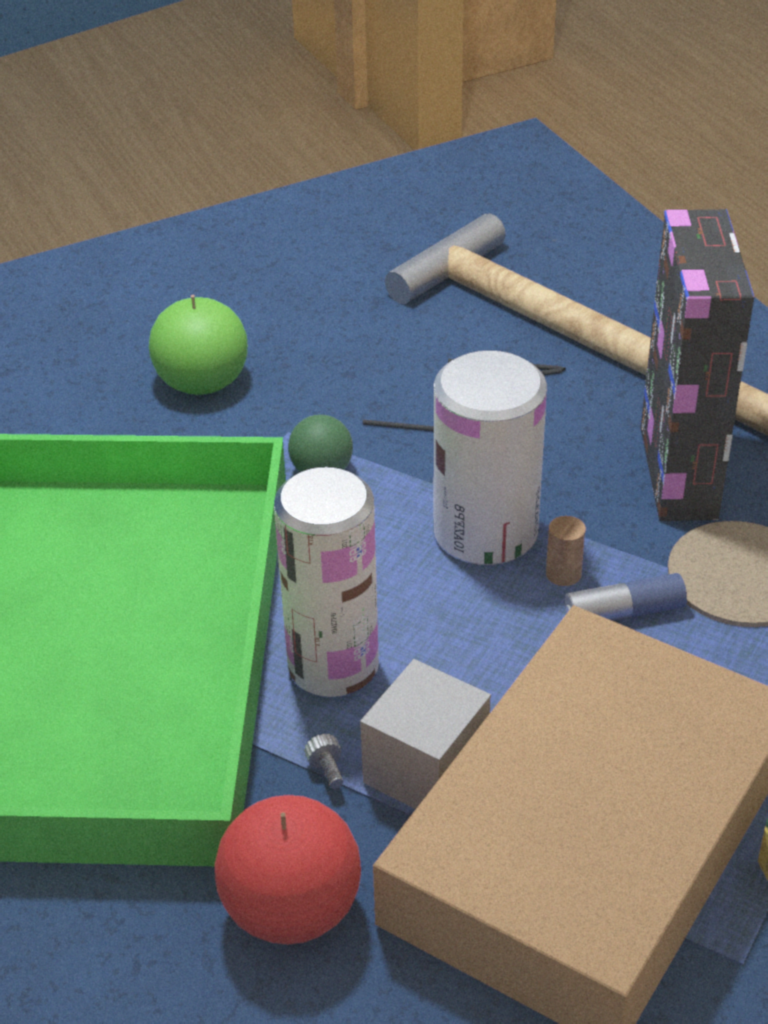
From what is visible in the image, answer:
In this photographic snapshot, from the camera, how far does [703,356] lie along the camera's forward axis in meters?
0.948

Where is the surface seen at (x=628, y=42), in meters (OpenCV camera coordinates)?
(0.483, -0.928, 3.192)

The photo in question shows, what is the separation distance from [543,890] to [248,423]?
0.459m

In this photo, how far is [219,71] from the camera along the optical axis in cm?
313.1

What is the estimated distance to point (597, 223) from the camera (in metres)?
1.302

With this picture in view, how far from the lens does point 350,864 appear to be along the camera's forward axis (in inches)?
30.83

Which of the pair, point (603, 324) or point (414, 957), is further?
point (603, 324)

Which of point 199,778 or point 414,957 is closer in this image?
point 414,957

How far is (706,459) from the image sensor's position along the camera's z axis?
1000mm

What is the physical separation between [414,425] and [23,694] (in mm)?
333

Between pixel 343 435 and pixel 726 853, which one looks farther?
pixel 343 435

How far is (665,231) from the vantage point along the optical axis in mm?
990

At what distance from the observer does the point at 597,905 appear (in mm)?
758

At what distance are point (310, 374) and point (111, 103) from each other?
2051 mm

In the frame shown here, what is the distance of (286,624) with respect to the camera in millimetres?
903

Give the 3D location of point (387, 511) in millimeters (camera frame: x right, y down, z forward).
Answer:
(2, 0, 1044)

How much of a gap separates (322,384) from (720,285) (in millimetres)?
327

